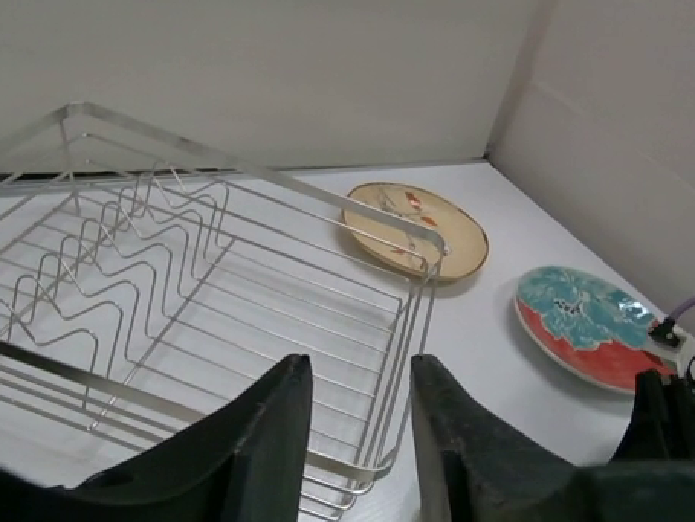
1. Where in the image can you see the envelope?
I can't see the envelope here.
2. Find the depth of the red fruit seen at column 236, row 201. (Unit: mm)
I can't tell, because I don't see any red fruit.
3. At what distance from the camera does pixel column 631, row 246 appear, in mm?
892 mm
4. Point to a rack, then give the depth in mm.
column 359, row 370, 575 mm
